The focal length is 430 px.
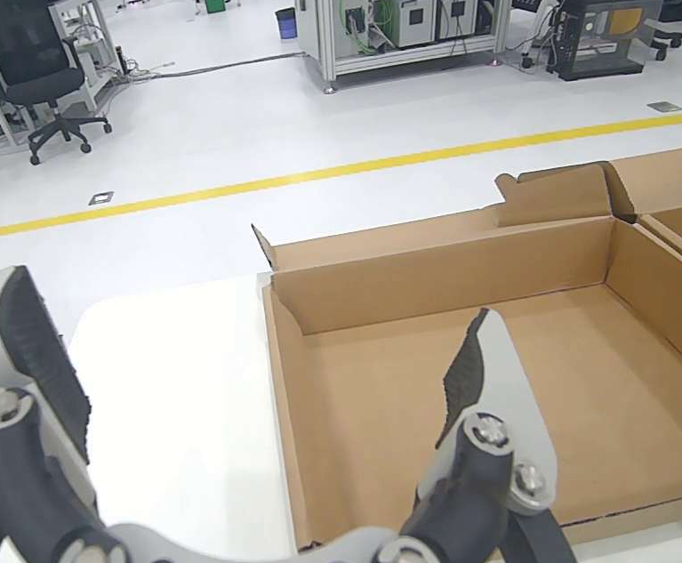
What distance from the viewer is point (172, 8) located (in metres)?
5.458

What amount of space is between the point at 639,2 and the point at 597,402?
3313 millimetres

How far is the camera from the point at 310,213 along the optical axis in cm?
188.3

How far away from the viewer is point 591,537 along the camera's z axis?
265 mm

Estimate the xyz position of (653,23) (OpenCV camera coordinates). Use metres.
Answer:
(1.888, -1.561, 2.831)

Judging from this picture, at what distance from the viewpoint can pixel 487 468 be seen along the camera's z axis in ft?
0.262

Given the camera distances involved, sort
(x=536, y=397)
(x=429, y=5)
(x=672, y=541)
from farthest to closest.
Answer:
(x=429, y=5) > (x=536, y=397) > (x=672, y=541)

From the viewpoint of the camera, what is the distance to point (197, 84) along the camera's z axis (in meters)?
3.370

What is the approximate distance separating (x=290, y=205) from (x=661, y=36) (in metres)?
2.966

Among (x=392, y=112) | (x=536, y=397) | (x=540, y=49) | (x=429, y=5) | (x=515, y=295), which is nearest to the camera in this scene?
(x=536, y=397)

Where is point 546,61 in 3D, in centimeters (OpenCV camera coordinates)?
(136.9, -147.7, 312.3)

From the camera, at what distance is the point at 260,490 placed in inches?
12.05

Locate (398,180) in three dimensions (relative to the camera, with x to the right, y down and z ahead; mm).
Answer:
(259, -464, 2045)

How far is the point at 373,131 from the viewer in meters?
2.443

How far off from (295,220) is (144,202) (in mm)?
832

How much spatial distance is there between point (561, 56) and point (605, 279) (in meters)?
3.014

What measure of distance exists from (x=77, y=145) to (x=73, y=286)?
1.684m

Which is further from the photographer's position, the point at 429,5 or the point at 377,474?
the point at 429,5

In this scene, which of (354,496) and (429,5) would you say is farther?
(429,5)

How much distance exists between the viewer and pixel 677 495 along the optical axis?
29.0 centimetres

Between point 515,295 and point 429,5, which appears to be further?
point 429,5

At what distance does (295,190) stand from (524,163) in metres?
1.038

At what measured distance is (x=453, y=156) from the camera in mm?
2171
